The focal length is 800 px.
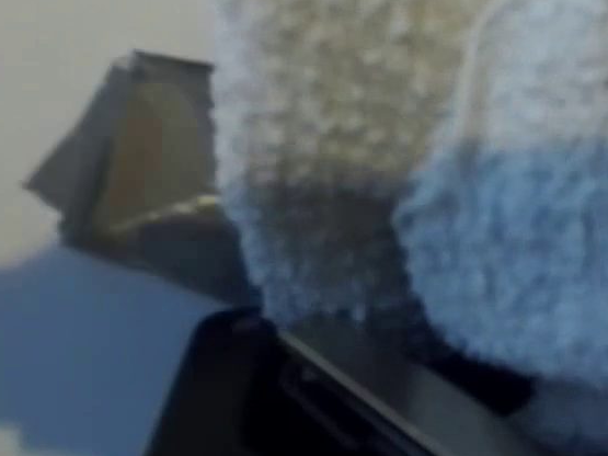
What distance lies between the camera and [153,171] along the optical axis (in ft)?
0.45

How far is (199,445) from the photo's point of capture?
0.300 feet

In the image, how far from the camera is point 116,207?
0.455 feet

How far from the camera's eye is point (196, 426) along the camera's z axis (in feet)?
0.31

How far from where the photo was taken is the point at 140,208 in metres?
0.14

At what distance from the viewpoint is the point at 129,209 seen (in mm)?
138

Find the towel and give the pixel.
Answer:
(399, 36)
